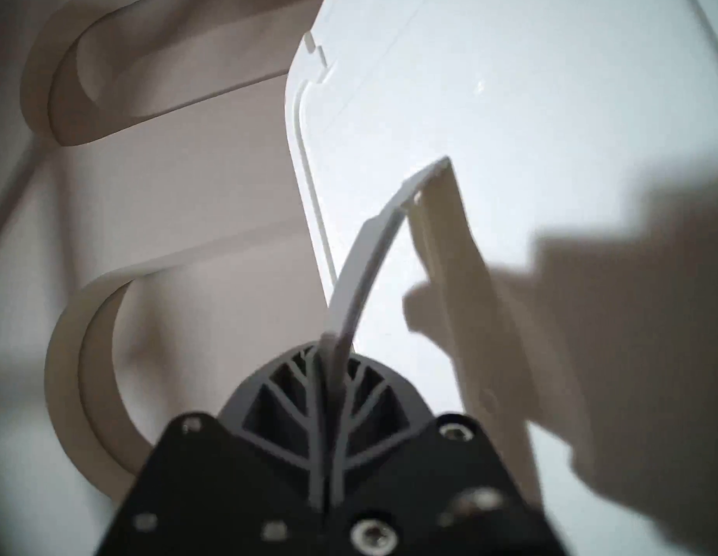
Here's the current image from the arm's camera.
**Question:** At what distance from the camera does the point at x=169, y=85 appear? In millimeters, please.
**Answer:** It's about 1414mm away.

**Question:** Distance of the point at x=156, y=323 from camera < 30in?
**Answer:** No.

